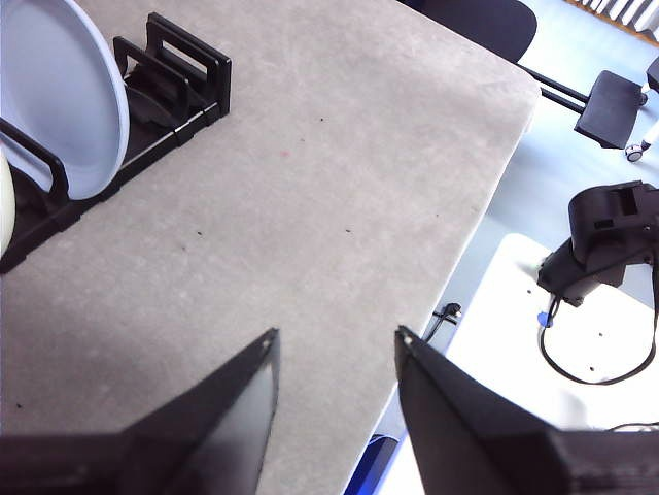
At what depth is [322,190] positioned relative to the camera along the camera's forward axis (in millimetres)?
566

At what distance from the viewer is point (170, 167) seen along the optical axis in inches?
21.00

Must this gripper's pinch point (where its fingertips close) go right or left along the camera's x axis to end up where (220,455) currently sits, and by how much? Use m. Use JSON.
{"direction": "left", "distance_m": 0.021}

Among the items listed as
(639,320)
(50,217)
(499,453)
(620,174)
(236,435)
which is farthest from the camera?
(620,174)

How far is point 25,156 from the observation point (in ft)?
1.492

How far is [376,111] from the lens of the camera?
672 millimetres

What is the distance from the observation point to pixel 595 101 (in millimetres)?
1503

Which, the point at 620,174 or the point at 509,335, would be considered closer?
the point at 509,335

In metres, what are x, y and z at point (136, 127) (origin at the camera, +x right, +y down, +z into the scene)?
(-0.232, -0.140, 0.543)

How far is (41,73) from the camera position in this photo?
42.2 cm

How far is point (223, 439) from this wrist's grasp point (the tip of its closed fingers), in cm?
5.2

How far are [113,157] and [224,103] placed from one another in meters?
0.197

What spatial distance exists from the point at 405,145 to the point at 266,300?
0.311m

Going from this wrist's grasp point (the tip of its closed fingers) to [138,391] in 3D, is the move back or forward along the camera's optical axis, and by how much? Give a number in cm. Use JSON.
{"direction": "forward", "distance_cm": 26.0}

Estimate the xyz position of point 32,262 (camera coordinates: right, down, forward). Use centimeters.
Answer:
(-28.3, 1.3, 43.6)

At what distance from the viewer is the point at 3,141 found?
1.504ft

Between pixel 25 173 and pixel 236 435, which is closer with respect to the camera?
pixel 236 435

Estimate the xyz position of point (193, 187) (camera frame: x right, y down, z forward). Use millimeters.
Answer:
(-162, -69, 524)

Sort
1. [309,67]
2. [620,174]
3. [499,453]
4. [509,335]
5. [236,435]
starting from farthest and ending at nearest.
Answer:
1. [620,174]
2. [309,67]
3. [509,335]
4. [236,435]
5. [499,453]

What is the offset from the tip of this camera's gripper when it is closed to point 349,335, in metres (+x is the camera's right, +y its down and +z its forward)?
(0.012, 0.061, 0.337)

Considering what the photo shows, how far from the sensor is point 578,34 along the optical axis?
2662 mm

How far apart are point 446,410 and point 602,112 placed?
167.2cm

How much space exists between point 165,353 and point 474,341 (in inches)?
12.24

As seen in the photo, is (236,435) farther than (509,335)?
No

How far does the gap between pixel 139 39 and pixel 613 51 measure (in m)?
2.852

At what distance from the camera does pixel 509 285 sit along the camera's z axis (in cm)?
55.3

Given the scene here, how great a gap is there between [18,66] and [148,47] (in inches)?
7.24
